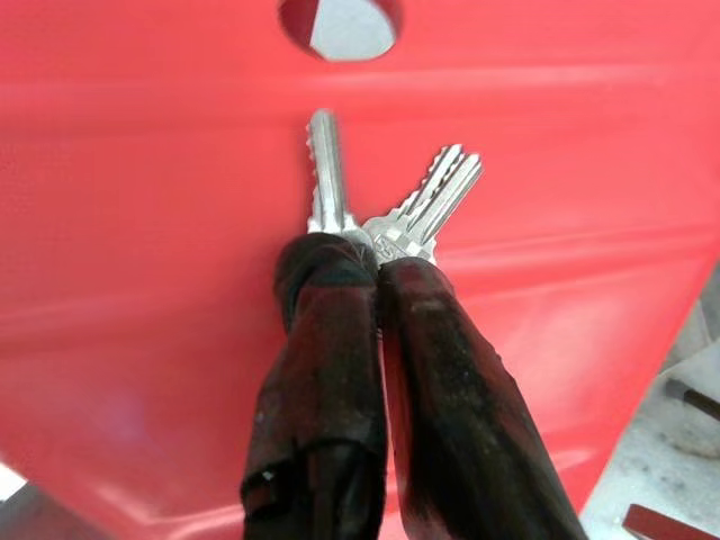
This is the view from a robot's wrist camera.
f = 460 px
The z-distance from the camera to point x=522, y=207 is 12.3 centimetres.
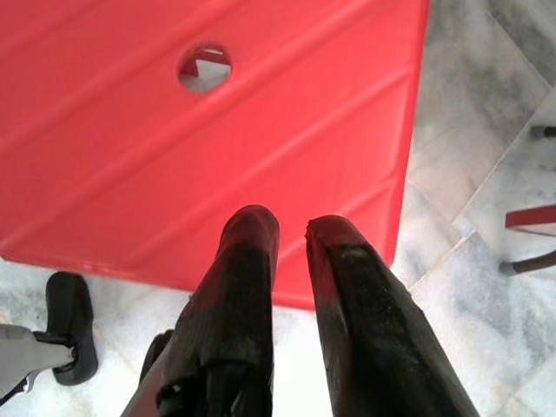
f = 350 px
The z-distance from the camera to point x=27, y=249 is 20.1 centimetres.
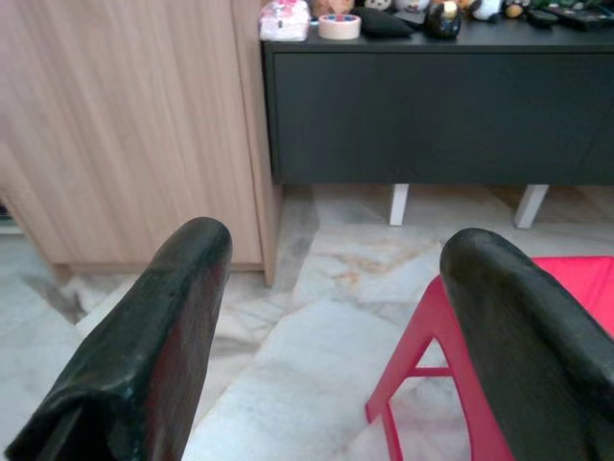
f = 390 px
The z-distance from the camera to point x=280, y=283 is 104.5 centimetres.
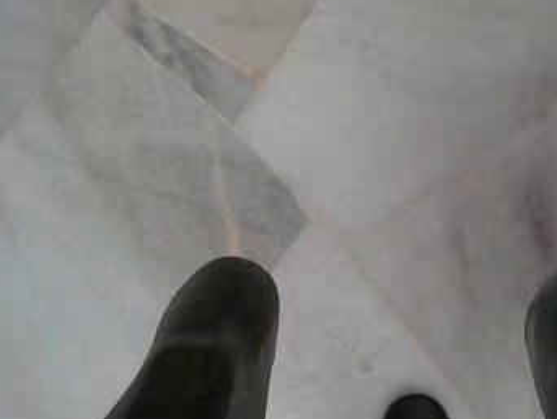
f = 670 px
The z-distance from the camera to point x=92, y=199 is 71.7 centimetres.
